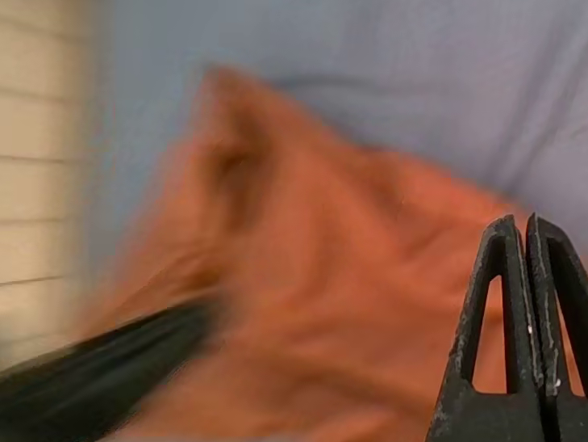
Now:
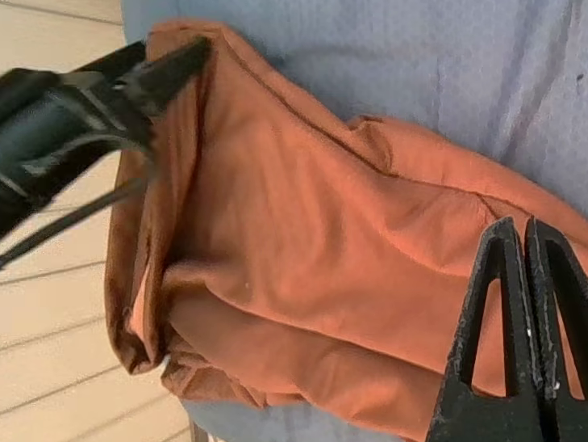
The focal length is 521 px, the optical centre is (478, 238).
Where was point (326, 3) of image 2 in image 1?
[338, 37]
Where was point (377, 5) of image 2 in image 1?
[391, 45]
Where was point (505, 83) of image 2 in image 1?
[511, 129]
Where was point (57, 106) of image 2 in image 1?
moved
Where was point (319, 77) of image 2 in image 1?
[322, 106]
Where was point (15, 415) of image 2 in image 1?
out of view
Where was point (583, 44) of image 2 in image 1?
[587, 102]
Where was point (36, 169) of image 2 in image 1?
moved
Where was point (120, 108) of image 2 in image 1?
moved
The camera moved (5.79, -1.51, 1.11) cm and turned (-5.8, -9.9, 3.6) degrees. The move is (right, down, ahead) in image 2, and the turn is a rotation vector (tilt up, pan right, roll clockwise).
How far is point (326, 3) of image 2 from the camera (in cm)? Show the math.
Match in image 1: (338, 37)
Lens distortion: small
With the camera's turn undone = (338, 37) rotated by (5.8, 9.9, -3.6) degrees = (413, -12)
Shift in x = 413 − 326 = 87 px
Pixels from centre = 413 − 478 = -65 px
Depth = (focal length × move right − pixels from centre × move ahead) ÷ shift = (521 × 5.79 − (-65) × 1.11) ÷ 87 = (3016.59 − (-72.15)) ÷ 87 = 3088.74 ÷ 87 = 35.5 cm
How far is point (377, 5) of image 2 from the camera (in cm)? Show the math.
Match in image 1: (391, 45)
Lens distortion: small
With the camera's turn undone = (391, 45) rotated by (5.8, 9.9, -3.6) degrees = (466, -11)
Shift in x = 466 − 377 = 89 px
Pixels from centre = 466 − 478 = -12 px
Depth = (focal length × move right − pixels from centre × move ahead) ÷ shift = (521 × 5.79 − (-12) × 1.11) ÷ 89 = (3016.59 − (-13.32)) ÷ 89 = 3029.91 ÷ 89 = 34.0 cm
